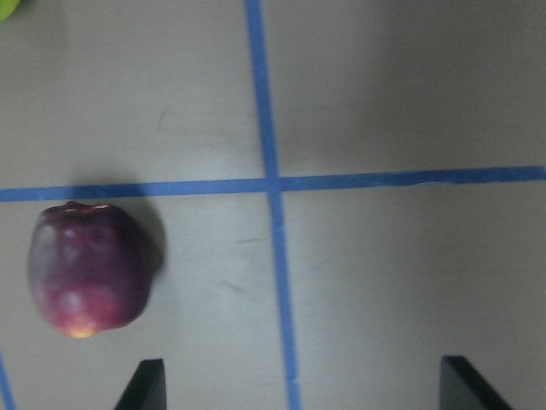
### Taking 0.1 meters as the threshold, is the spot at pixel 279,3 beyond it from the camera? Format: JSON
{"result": true}

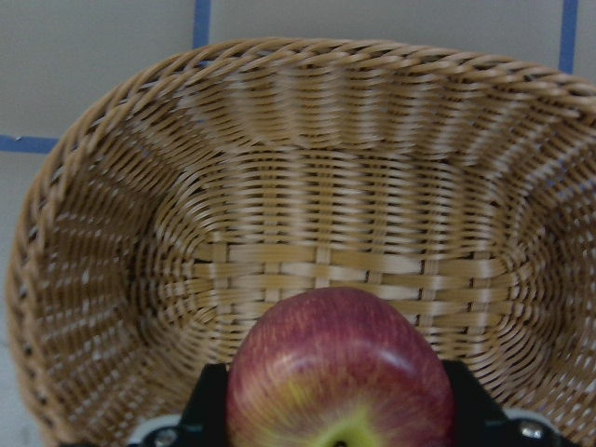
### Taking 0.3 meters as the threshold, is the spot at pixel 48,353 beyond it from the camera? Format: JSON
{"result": false}

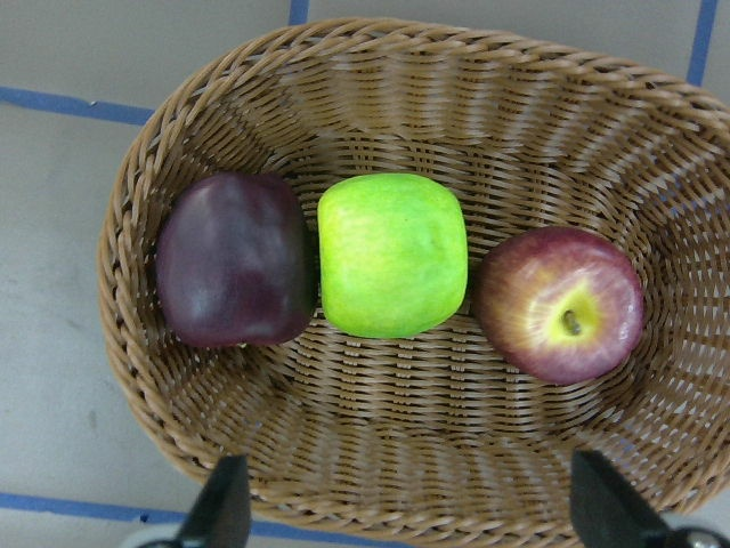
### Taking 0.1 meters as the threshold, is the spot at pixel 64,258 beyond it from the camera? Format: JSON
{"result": true}

